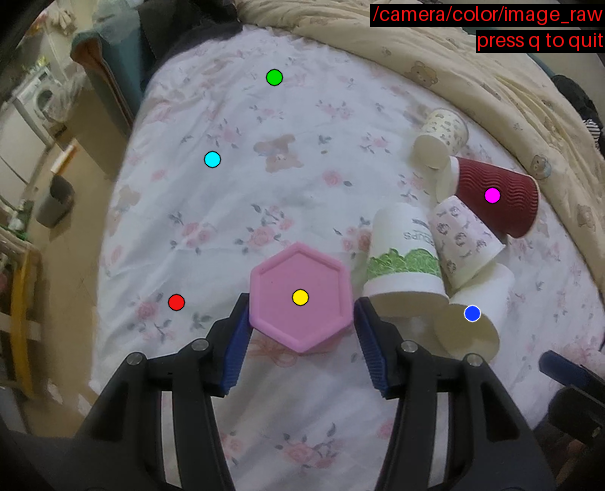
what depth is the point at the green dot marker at 32.5 cm
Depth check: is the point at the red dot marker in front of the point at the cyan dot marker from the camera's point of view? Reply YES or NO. YES
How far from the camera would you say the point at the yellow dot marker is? 10.2 cm
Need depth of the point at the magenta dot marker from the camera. 18.9 cm
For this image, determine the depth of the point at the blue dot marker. 13.6 cm
